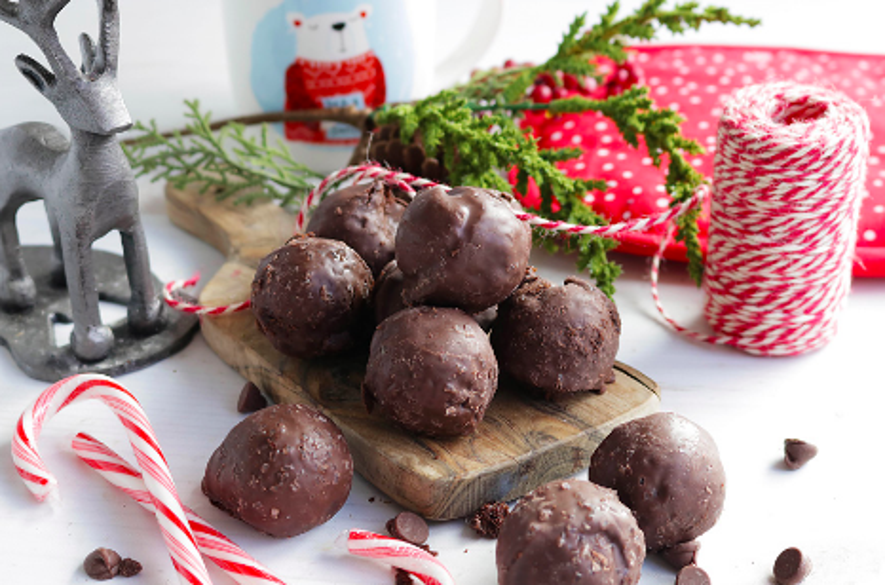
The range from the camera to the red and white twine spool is 35 centimetres.
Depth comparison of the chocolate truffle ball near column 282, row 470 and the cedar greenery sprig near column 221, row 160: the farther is the cedar greenery sprig.
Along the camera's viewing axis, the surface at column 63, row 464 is 33 centimetres out.
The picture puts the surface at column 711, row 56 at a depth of 49 centimetres.
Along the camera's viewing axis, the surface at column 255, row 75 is 44 centimetres out.
